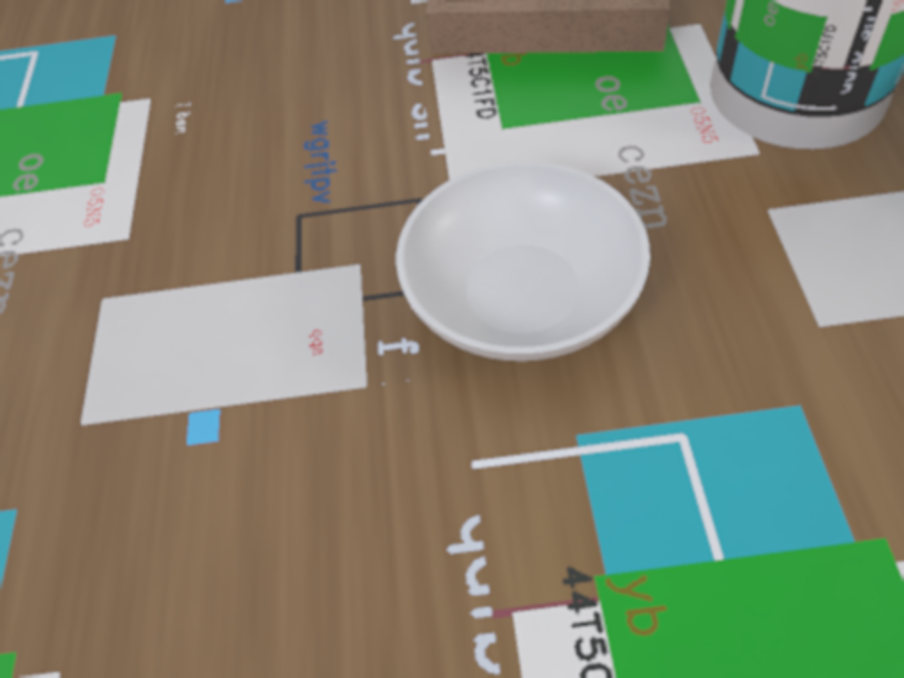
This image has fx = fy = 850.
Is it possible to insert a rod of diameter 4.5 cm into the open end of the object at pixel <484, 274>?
yes
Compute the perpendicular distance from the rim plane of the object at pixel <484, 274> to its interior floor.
approximately 2.0 cm
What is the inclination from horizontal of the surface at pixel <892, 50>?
approximately 89 degrees
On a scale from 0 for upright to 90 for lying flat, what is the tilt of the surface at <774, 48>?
approximately 0 degrees
